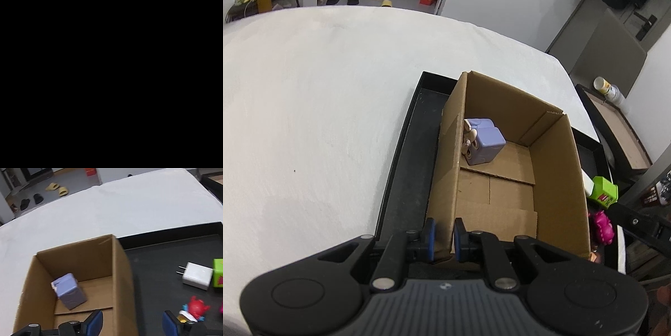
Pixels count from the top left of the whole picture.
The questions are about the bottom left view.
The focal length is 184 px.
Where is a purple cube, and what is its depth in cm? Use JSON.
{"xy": [71, 292], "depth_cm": 29.0}
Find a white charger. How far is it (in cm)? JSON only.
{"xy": [196, 276], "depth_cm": 29.5}
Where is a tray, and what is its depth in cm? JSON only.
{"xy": [159, 255], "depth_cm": 36.3}
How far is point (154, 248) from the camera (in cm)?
37.5
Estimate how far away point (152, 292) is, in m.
0.318
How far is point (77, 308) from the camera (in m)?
0.312
